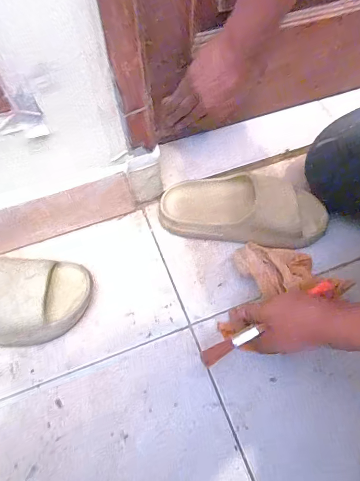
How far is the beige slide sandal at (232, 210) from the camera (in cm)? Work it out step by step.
Opposite edges: (160, 199), (328, 217)
Real size ≈ 27.1 cm
Size in the image = √((328 − 160)² + (217 − 199)²) = 169 px
Focal length ≈ 340 px
Depth = focal length × real size / size in the image = 340 × 27.1 / 169 = 54.5 cm
